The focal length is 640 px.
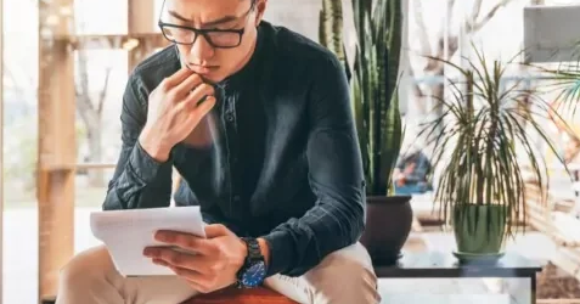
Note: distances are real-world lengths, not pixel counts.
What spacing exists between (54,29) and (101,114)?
0.37m

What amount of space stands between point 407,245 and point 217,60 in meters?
1.17

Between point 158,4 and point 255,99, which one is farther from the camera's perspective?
point 158,4

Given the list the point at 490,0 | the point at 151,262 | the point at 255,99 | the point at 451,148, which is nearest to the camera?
the point at 151,262

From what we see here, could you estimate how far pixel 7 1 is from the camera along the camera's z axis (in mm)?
2428

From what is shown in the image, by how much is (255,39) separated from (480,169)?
0.91 metres

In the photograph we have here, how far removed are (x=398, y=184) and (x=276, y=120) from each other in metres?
0.99

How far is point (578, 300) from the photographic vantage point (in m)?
2.66

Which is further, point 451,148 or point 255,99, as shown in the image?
point 451,148

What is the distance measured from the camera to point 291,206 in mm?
1630

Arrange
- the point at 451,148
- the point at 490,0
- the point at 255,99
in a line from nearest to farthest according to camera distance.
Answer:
the point at 255,99, the point at 451,148, the point at 490,0

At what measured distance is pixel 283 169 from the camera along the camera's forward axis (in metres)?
1.62

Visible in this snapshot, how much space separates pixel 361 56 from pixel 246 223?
2.64 feet

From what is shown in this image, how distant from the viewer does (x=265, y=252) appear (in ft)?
4.48

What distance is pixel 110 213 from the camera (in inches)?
46.9

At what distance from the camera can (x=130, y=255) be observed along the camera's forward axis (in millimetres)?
1272

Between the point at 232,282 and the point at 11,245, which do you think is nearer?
the point at 232,282

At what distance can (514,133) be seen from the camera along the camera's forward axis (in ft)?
7.05

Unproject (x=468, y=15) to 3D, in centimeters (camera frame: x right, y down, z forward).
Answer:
(71, -54, 258)

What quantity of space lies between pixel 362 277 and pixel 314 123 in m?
0.46

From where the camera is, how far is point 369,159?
214cm

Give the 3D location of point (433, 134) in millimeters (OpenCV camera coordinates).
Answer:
(548, -67, 2478)

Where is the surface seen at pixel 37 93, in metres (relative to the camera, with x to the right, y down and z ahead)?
(-0.97, -0.23, 2.43)
